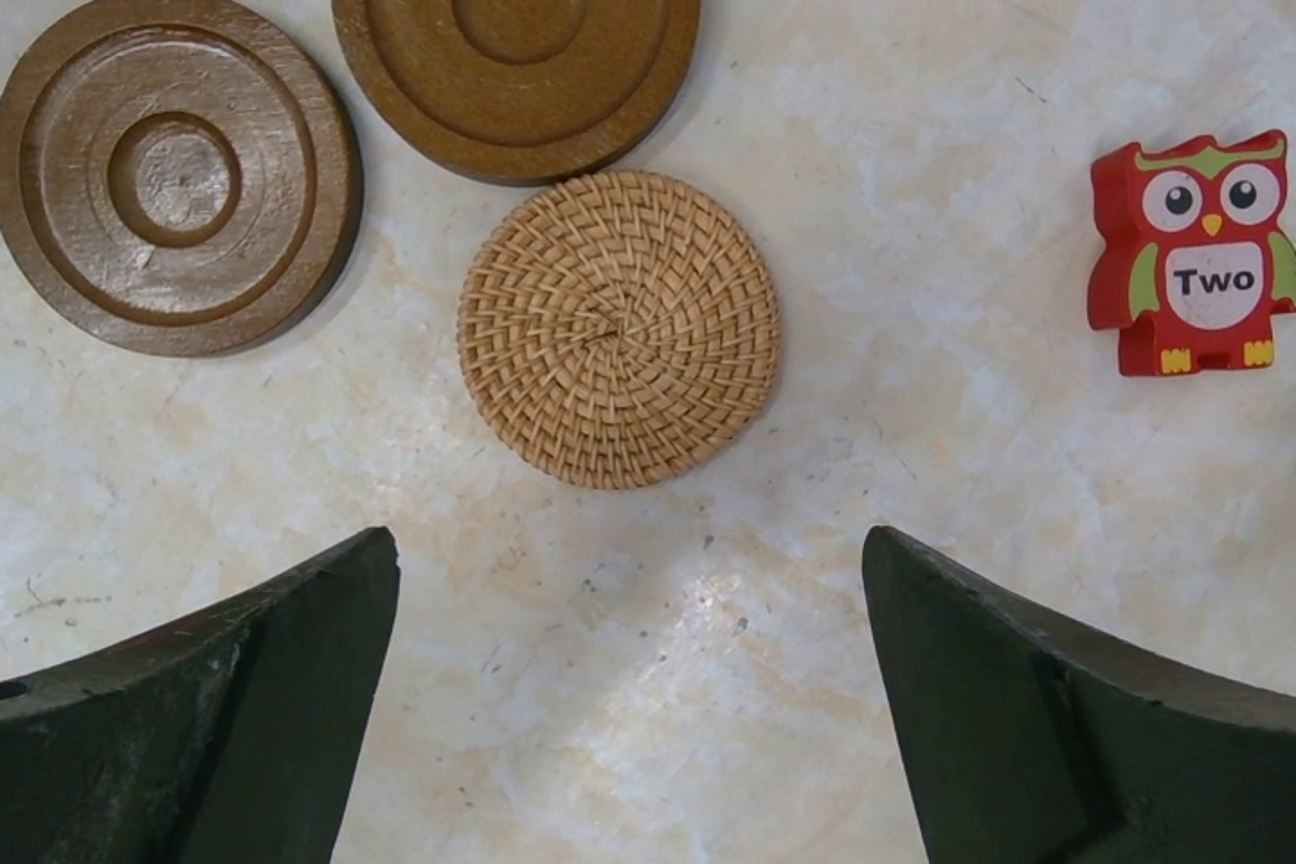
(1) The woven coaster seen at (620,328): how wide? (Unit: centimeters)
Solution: 10.0 centimeters
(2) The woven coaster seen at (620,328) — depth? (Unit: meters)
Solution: 0.242 meters
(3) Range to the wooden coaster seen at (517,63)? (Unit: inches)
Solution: 9.3 inches
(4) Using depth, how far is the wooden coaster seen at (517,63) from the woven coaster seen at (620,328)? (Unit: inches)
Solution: 3.4 inches
